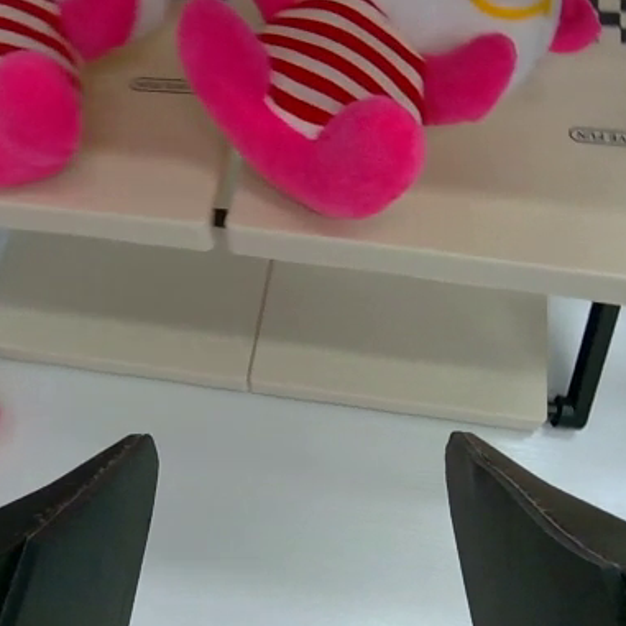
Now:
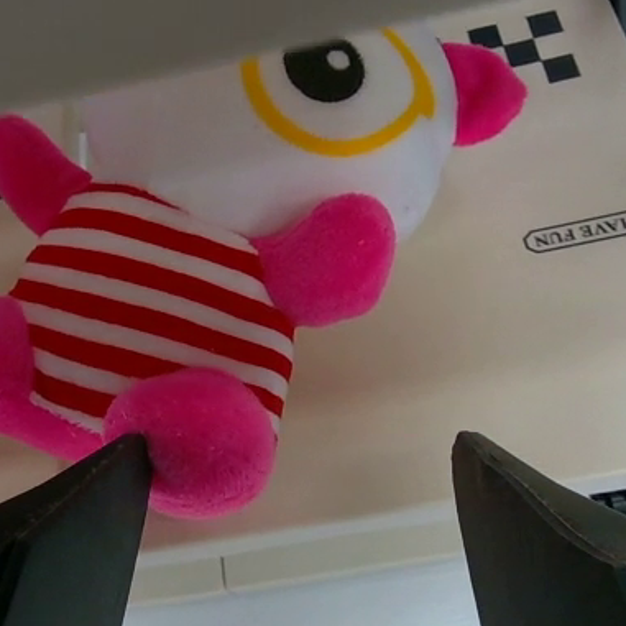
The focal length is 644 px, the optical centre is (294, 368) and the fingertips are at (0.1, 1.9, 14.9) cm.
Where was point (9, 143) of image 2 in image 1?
out of view
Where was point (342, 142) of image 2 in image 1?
[494, 6]
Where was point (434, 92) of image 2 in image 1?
[551, 3]
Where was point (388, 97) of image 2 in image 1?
out of view
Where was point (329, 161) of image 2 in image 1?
[483, 15]
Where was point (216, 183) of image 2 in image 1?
[415, 6]
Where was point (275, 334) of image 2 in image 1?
[420, 116]
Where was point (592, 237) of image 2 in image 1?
[615, 142]
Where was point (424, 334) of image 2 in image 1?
[493, 166]
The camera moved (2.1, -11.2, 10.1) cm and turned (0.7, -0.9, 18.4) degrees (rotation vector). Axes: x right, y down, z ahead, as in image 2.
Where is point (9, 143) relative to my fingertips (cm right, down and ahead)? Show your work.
Match in image 1: out of view, so can't triangulate
Depth ≈ 19.2 cm
Right of the camera = (x − centre x) × depth / focal length = (9 − 294) × 19.2 / 644 = -8.5 cm
Down from the camera = (y − centre y) × depth / focal length = (143 − 368) × 19.2 / 644 = -6.7 cm
Offset = (right, down, depth) − fingertips = (-8.5, -6.7, 19.2) − (0.1, 1.9, 14.9) = (-8.6, -8.6, 4.3) cm
Would closing now pinch that exact spot? no
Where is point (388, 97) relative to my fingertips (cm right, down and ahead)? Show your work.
Match in image 1: out of view, so can't triangulate
Depth ≈ 17.3 cm
Right of the camera = (x − centre x) × depth / focal length = (388 − 294) × 17.3 / 644 = 2.5 cm
Down from the camera = (y − centre y) × depth / focal length = (97 − 368) × 17.3 / 644 = -7.3 cm
Offset = (right, down, depth) − fingertips = (2.5, -7.3, 17.3) − (0.1, 1.9, 14.9) = (2.4, -9.2, 2.4) cm
Would closing now pinch that exact spot? no
